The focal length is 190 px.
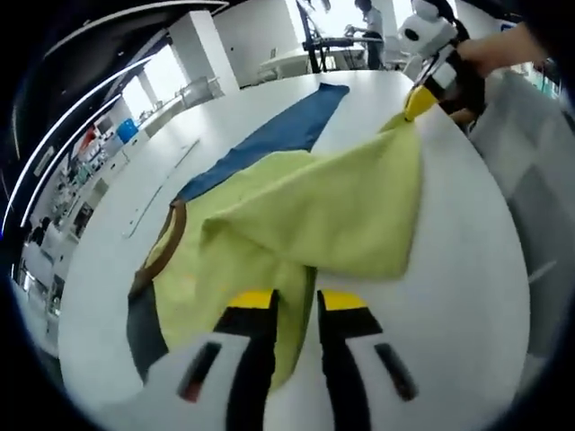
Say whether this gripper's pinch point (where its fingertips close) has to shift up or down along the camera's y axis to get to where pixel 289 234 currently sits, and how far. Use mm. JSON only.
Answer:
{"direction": "up", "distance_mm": 32}

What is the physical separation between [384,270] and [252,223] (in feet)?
0.36

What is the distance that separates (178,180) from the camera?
31.3 centimetres

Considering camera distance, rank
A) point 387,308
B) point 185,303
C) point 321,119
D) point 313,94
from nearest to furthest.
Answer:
point 387,308 < point 185,303 < point 321,119 < point 313,94

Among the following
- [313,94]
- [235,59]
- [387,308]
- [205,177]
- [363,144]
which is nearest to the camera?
[387,308]

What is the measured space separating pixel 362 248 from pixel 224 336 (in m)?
0.11

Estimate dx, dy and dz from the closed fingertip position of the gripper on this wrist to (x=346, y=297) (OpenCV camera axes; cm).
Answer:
(3.2, 0.0, -2.5)

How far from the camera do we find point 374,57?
4.974 ft

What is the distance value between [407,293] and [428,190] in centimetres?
11.4

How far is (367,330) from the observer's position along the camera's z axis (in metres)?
0.07

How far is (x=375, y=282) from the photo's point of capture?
129 mm

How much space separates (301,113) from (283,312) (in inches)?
13.68

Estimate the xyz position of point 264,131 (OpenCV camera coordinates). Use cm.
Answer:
(-5.8, -14.8, 32.9)

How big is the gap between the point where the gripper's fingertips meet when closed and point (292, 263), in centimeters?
2.0

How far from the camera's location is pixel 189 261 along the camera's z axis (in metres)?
0.18

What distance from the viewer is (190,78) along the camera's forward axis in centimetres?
317.9

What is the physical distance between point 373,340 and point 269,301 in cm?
6.1

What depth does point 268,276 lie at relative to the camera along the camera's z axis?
13.9cm

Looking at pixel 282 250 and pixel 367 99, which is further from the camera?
pixel 367 99

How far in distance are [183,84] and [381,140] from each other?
5.78 metres

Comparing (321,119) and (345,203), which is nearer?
(345,203)

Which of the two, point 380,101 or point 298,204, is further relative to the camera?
point 380,101

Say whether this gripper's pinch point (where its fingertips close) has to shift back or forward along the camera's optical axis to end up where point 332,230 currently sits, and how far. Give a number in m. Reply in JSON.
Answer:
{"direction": "forward", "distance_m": 0.020}

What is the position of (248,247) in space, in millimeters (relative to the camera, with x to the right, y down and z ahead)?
(-39, 30, 151)

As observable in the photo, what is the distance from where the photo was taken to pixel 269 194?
14.5cm

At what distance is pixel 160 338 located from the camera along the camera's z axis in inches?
4.96

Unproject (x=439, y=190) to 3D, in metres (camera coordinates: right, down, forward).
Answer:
(0.159, -0.022, 0.164)
